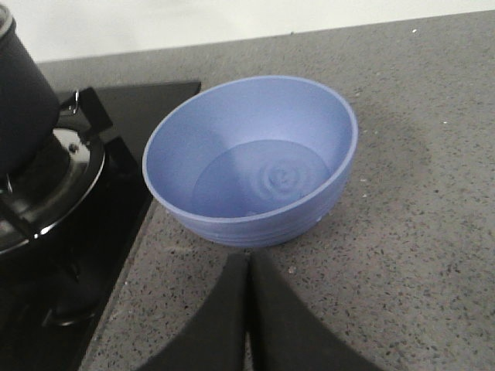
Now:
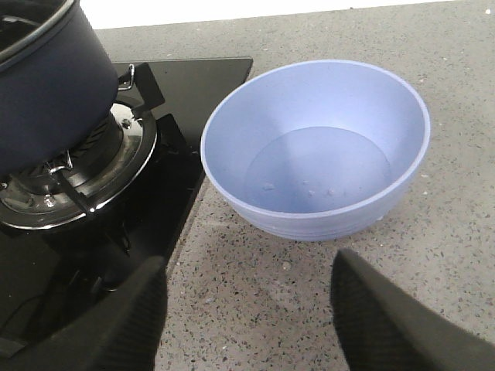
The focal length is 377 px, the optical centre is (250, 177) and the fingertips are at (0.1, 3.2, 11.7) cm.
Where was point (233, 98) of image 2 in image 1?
[175, 115]
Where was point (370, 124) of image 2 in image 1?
[310, 134]
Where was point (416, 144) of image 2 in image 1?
[347, 147]
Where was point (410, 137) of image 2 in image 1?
[343, 142]
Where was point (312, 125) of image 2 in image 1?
[256, 139]
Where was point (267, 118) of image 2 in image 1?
[212, 134]
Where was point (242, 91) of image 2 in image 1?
[184, 108]
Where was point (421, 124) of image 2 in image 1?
[350, 129]
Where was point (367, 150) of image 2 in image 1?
[308, 158]
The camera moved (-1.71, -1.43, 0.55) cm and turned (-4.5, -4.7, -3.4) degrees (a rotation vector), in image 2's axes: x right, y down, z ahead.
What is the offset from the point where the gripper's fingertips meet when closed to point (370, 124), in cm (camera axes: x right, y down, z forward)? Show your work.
Same point in image 1: (310, 134)
Lens distortion: small
Corrected for the turn = (310, 134) rotated by (4.5, 4.7, 3.4) degrees = (347, 107)
Parallax in x = 347 - 370 = -23 px
Pixels from centre = 347 - 250 = 97 px
Depth = (focal length * move right - pixels from centre * move ahead) / parallax = (377 * (-1.71) - 97 * 0.55) / (-23) = (-644.67 - 53.35) / (-23) = -698.02 / (-23) = 30.3 cm
Right of the camera = (x - centre x) * depth / focal length = (370 - 250) * 30.3 / 377 = 9.6 cm
Down from the camera = (y - centre y) * depth / focal length = (124 - 177) * 30.3 / 377 = -4.3 cm
From the fingertips = (right, down, depth) - fingertips = (9.6, -4.3, 30.3) - (0.1, 3.2, 11.7) = (9.5, -7.5, 18.6) cm
Would the fingertips close on that exact spot? no
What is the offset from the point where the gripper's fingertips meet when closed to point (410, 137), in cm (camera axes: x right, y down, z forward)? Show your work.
Same point in image 1: (343, 142)
Lens distortion: small
Corrected for the turn = (343, 142) rotated by (4.5, 4.7, 3.4) degrees = (381, 117)
Parallax in x = 381 - 410 = -29 px
Pixels from centre = 381 - 250 = 131 px
Depth = (focal length * move right - pixels from centre * move ahead) / parallax = (377 * (-1.71) - 131 * 0.55) / (-29) = (-644.67 - 72.05) / (-29) = -716.72 / (-29) = 24.7 cm
Right of the camera = (x - centre x) * depth / focal length = (410 - 250) * 24.7 / 377 = 10.5 cm
Down from the camera = (y - centre y) * depth / focal length = (137 - 177) * 24.7 / 377 = -2.6 cm
From the fingertips = (right, down, depth) - fingertips = (10.5, -2.6, 24.7) - (0.1, 3.2, 11.7) = (10.4, -5.8, 13.0) cm
Would the fingertips close on that exact spot? no
